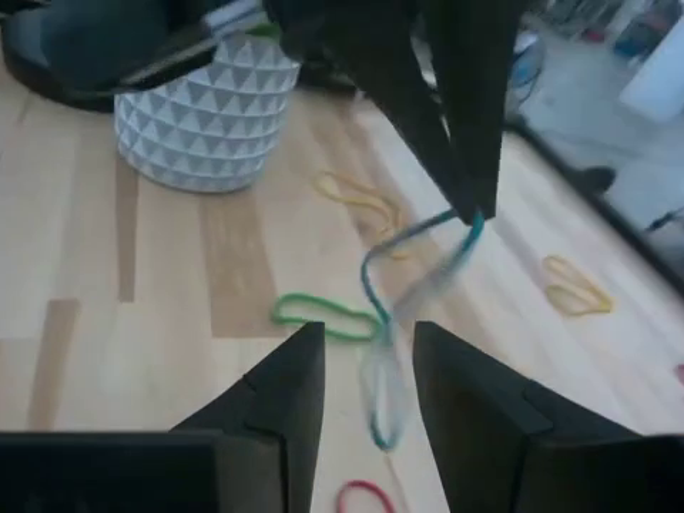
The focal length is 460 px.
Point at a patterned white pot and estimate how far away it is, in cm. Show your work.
Pixel: (204, 121)
Opposite edges: (133, 167), (296, 81)
Apparent size = sqrt((296 - 133)^2 + (167 - 81)^2) = 184 px
Actual size ≈ 14.0 cm
Depth = focal length * actual size / apparent size = 460 * 14.0 / 184 = 35.0 cm
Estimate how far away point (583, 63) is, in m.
4.034
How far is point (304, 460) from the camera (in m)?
0.075
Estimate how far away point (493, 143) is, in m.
0.132
